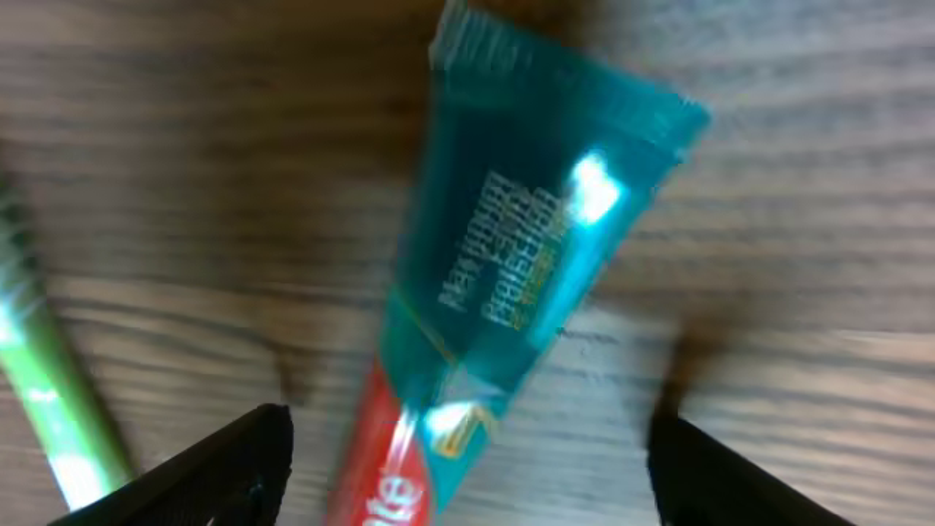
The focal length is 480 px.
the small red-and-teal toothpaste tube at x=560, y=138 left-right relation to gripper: Right
